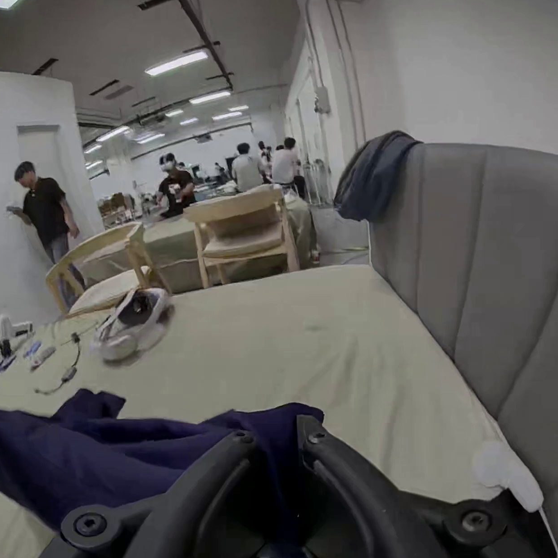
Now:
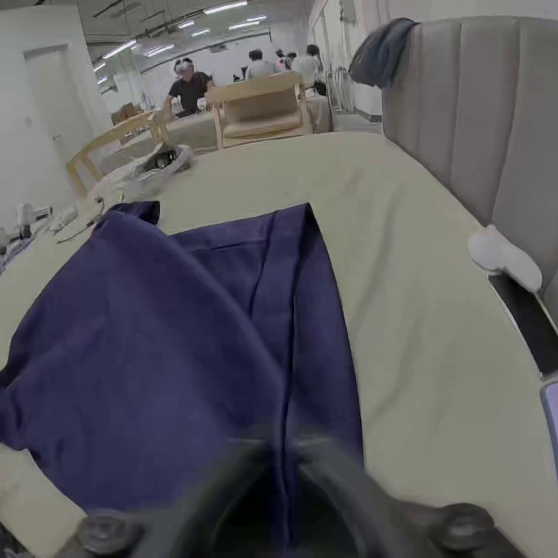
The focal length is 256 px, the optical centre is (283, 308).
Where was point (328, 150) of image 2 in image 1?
[313, 303]
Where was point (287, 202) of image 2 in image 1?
[271, 412]
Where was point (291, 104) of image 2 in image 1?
[272, 218]
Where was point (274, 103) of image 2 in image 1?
[255, 219]
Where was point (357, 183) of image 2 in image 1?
[348, 370]
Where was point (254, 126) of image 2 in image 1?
[235, 245]
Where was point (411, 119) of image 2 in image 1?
[404, 263]
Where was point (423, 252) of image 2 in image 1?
[422, 485]
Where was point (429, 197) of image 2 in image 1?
[430, 380]
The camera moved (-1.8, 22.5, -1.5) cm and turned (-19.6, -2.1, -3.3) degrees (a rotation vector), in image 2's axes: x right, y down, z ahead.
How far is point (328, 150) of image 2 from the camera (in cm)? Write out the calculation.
Match in image 1: (313, 303)
Lens distortion: too large to triangulate
Depth ≈ 64.8 cm
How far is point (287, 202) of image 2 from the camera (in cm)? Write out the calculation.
Match in image 1: (271, 412)
Lens distortion: too large to triangulate
Depth ≈ 45.6 cm
